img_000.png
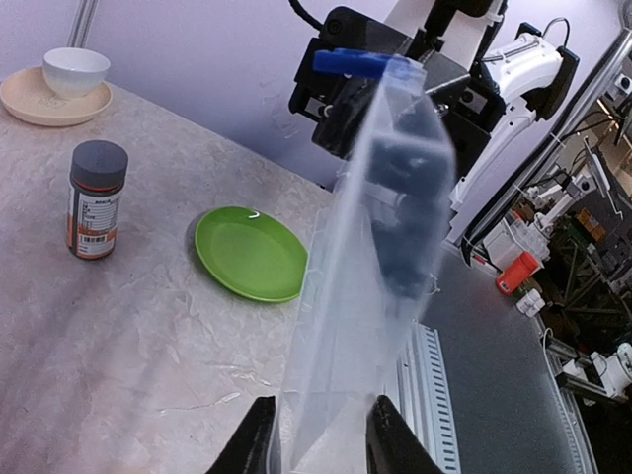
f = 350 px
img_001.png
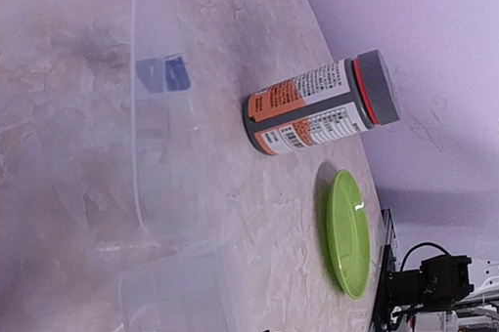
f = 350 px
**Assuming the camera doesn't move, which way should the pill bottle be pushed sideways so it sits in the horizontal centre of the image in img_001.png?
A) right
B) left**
B

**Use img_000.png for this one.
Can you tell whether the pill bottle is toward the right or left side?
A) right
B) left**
B

